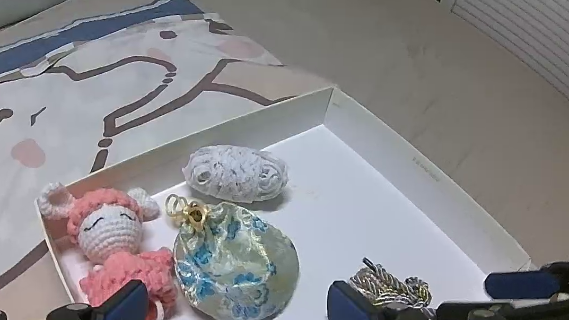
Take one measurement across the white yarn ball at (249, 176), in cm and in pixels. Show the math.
True size ≈ 8.3 cm
Edge pixels: (187, 164), (286, 184)
Size in pixels = √((286 − 187)² + (184 − 164)²) = 101 px
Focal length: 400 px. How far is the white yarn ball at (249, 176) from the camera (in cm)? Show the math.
Depth = focal length × true size / size in pixels = 400 × 8.3 / 101 = 32.9 cm
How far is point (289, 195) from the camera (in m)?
0.358
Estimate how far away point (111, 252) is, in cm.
25.5
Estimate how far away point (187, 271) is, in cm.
26.0
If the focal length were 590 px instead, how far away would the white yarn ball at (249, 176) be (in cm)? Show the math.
Depth = focal length × true size / size in pixels = 590 × 8.3 / 101 = 48.5 cm
